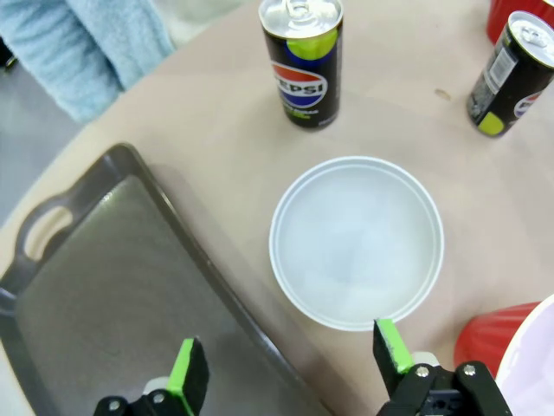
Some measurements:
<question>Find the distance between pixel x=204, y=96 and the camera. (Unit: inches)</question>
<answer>11.4 inches</answer>
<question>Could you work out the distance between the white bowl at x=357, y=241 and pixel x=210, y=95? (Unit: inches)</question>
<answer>7.6 inches</answer>
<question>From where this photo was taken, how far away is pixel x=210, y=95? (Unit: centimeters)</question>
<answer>29.0 centimeters</answer>
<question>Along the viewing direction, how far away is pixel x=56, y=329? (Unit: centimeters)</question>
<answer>24.0 centimeters</answer>
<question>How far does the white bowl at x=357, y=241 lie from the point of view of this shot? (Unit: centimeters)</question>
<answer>23.8 centimeters</answer>
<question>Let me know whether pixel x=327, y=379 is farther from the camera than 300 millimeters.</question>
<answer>No</answer>
